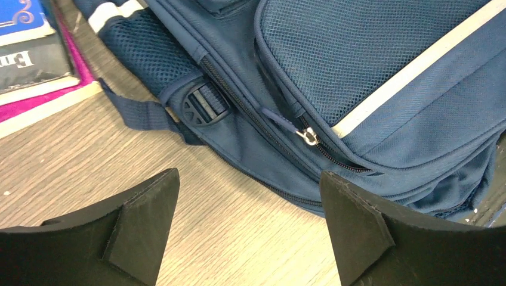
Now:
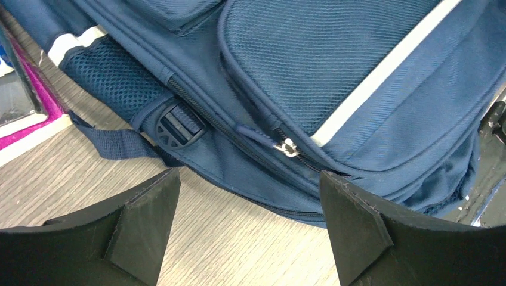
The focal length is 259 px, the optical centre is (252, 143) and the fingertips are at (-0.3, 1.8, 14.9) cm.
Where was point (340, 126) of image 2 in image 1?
[362, 120]
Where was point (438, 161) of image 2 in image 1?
[453, 167]
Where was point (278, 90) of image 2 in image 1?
[305, 79]
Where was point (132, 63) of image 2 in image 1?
[166, 38]
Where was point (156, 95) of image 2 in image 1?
[186, 72]
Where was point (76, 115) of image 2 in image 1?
[105, 83]
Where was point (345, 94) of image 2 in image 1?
[371, 90]
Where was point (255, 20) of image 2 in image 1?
[291, 11]
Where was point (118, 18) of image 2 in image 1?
out of view
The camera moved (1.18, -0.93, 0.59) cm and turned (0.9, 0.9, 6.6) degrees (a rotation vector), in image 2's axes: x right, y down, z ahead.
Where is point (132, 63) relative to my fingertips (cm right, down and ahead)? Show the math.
Same point in image 1: (166, 38)
Lens distortion: small
Corrected for the turn = (166, 38) rotated by (-0.9, -0.9, -6.6) degrees = (151, 53)
Parallax in x = 151 − 132 = 19 px
Pixels from centre = 151 − 252 = -101 px
Depth = (focal length × move right − pixels from centre × move ahead) ÷ parallax = (259 × 1.18 − (-101) × 0.59) ÷ 19 = (305.62 − (-59.59)) ÷ 19 = 365.21 ÷ 19 = 19.2 cm
Right of the camera ≈ -9.1 cm
Down from the camera ≈ -6.0 cm
Offset = (right, down, depth) − fingertips = (-9.1, -6.0, 19.2) − (-0.3, 1.8, 14.9) = (-8.8, -7.8, 4.3) cm
Is that point where the fingertips would close? no
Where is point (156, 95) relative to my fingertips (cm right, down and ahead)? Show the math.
Same point in image 1: (186, 72)
Lens distortion: small
Corrected for the turn = (186, 72) rotated by (-0.9, -0.9, -6.6) degrees = (174, 84)
Parallax in x = 174 − 156 = 18 px
Pixels from centre = 174 − 252 = -78 px
Depth = (focal length × move right − pixels from centre × move ahead) ÷ parallax = (259 × 1.18 − (-78) × 0.59) ÷ 18 = (305.62 − (-46.02)) ÷ 18 = 351.64 ÷ 18 = 19.5 cm
Right of the camera ≈ -7.4 cm
Down from the camera ≈ -3.7 cm
Offset = (right, down, depth) − fingertips = (-7.4, -3.7, 19.5) − (-0.3, 1.8, 14.9) = (-7.1, -5.5, 4.6) cm
Is that point where the fingertips would close? no
